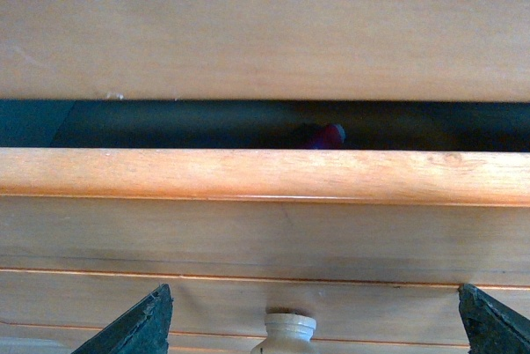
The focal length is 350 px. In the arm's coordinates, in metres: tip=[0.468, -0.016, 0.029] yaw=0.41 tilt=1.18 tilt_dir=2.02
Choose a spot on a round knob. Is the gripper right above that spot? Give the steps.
Round knob: at (286, 347)
Going straight down, the gripper lands at: (309, 294)
Error right in the image ≈ -0.008 m
Error up in the image ≈ -0.008 m
Image right, in the arm's axes = (cos(yaw), sin(yaw)) = (cos(0.41), sin(0.41)) = (0.917, 0.399)
Image up, in the arm's axes = (-sin(yaw), cos(yaw)) = (-0.399, 0.917)
Move = error right · image right + error up · image up = -0.008 · (0.917, 0.399) + (-0.008) · (-0.399, 0.917) = (-0.004, -0.011) m
Target = tip + move = (0.468, -0.016) + (-0.004, -0.011) = (0.464, -0.027) m
Length of the move = √((-0.004)² + (-0.011)²) = 0.012 m
Lined up (within 0.02 m)? 0.012 < 0.02, so yes
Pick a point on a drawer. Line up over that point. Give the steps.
Drawer: at (281, 175)
Going straight down, the gripper lands at: (309, 294)
Error right in the image ≈ -0.004 m
Error up in the image ≈ 0.004 m
Image right, in the arm's axes = (cos(yaw), sin(yaw)) = (cos(0.41), sin(0.41)) = (0.917, 0.399)
Image up, in the arm's axes = (-sin(yaw), cos(yaw)) = (-0.399, 0.917)
Move = error right · image right + error up · image up = -0.004 · (0.917, 0.399) + 0.004 · (-0.399, 0.917) = (-0.005, 0.002) m
Target = tip + move = (0.468, -0.016) + (-0.005, 0.002) = (0.463, -0.014) m
Length of the move = √((-0.005)² + 0.002²) = 0.005 m
Already lined up (within 0.02 m)? 0.005 < 0.02, so yes
